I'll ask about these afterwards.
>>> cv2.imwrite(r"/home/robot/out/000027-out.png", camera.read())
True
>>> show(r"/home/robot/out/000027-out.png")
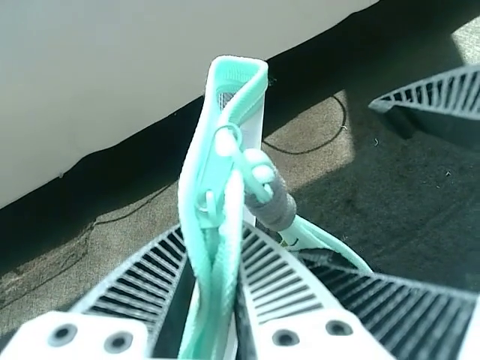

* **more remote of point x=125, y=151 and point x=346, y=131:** point x=125, y=151
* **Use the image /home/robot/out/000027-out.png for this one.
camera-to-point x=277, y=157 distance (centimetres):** 29.8
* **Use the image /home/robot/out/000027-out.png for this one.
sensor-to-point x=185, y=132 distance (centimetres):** 33.7
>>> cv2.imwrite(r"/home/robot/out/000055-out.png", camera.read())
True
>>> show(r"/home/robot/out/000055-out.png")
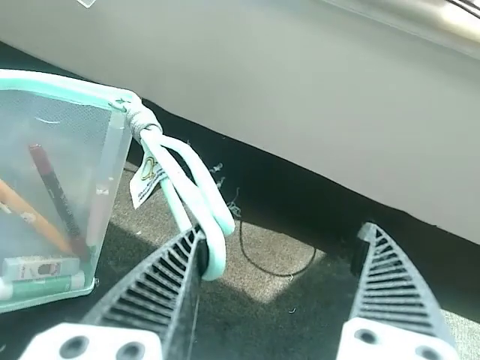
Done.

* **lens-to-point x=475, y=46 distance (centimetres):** 30.0
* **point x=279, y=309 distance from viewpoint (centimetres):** 39.3
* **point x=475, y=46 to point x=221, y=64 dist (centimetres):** 24.6
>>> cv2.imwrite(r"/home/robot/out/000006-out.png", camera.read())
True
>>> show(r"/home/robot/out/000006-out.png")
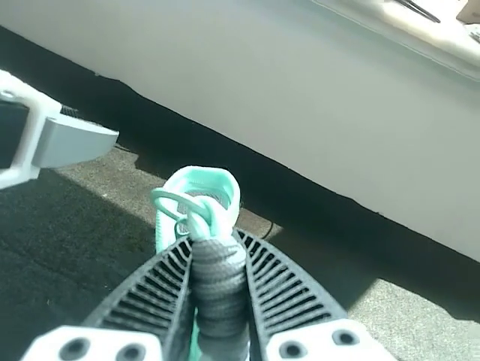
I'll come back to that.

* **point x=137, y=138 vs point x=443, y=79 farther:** point x=137, y=138
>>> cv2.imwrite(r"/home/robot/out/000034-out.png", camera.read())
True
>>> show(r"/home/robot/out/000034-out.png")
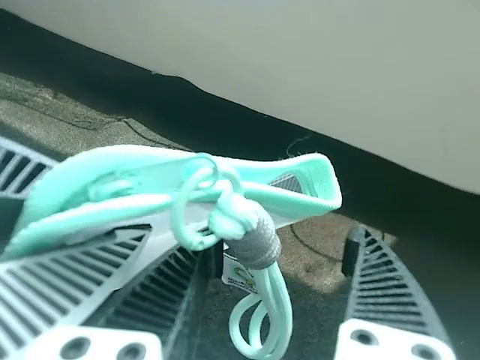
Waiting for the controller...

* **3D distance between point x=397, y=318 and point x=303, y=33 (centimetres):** 32.6
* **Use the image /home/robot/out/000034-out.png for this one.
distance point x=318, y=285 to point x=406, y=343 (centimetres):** 24.8
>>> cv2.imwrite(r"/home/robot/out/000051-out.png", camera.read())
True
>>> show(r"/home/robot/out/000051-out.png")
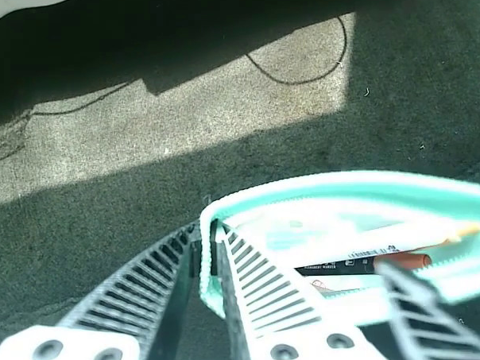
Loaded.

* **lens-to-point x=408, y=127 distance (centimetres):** 26.8
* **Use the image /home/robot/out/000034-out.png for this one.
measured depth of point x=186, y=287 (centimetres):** 9.9
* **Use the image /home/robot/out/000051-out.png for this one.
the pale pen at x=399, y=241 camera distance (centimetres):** 13.5
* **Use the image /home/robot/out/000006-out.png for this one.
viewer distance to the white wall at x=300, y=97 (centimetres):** 44.4
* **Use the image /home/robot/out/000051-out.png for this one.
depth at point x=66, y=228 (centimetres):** 26.9
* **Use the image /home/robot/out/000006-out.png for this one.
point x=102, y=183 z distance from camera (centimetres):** 45.8
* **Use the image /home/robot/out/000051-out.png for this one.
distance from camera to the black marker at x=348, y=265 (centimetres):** 13.8
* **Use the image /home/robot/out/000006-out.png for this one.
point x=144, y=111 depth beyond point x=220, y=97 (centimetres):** 8.8
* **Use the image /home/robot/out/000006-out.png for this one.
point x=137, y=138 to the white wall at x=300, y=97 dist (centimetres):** 25.9
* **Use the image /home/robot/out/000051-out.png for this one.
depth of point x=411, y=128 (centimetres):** 26.8
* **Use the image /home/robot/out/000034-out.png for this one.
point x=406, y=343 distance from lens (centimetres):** 7.3
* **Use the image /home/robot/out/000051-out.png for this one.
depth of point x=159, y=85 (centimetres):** 26.7
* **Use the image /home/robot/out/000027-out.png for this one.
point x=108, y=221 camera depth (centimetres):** 31.4
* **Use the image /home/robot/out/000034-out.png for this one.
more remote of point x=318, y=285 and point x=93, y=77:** point x=93, y=77
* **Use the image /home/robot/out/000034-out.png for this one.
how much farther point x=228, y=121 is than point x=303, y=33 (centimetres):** 11.8
